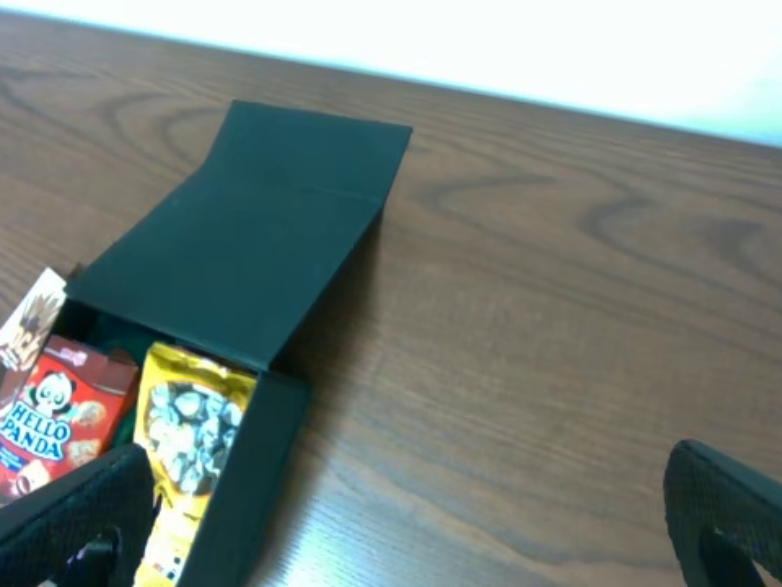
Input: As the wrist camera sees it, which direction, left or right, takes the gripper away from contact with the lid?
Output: Right.
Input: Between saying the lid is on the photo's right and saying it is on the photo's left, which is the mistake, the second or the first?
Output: The first.
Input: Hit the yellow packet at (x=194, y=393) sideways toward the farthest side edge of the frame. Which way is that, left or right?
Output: Right.
